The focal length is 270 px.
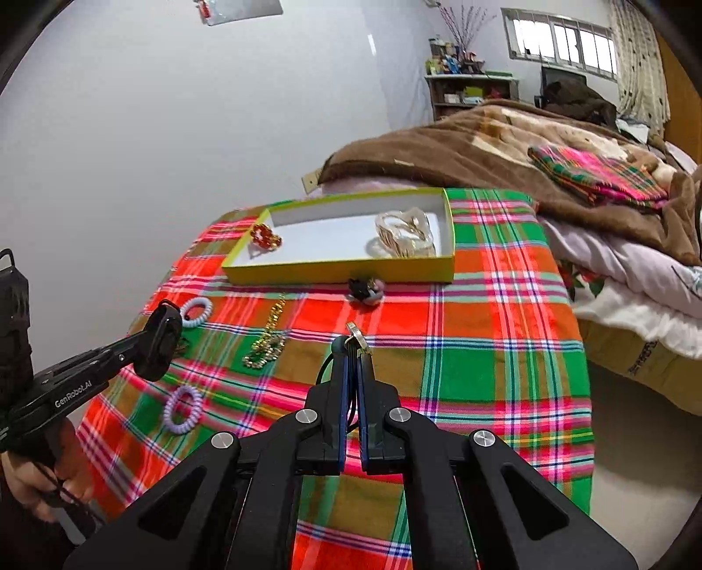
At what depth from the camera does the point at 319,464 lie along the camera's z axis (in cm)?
6.3

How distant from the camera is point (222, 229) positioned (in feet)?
1.57

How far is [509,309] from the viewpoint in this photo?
0.688 feet

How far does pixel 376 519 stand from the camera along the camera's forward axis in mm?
125

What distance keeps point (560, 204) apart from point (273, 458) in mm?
520

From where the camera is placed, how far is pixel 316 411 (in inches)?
3.12

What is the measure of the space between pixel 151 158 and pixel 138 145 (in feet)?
0.24

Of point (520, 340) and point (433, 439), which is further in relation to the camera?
point (520, 340)

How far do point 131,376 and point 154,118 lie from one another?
2.831ft

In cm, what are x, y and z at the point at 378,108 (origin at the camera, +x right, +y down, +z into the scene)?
(18.5, -115.3, 138.1)

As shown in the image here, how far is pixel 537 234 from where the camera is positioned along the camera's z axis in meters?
0.26

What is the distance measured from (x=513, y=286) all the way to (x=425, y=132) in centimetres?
53.4

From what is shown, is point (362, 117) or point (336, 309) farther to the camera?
point (362, 117)

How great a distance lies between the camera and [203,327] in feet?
0.96

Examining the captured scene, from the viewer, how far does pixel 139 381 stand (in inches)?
9.87

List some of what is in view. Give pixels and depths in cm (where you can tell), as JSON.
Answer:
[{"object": "brown blanket", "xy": [505, 140], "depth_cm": 59.0}, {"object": "pale blue coil tie", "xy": [195, 311]}, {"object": "gold chain", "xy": [266, 344]}, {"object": "lilac coil tie", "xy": [182, 408]}, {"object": "yellow-green box", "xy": [334, 268], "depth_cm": 27.1}, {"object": "black hair tie", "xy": [364, 292]}]

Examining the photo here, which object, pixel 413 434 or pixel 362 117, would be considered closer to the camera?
pixel 413 434

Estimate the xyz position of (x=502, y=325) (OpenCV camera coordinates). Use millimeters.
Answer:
(130, 26, 202)
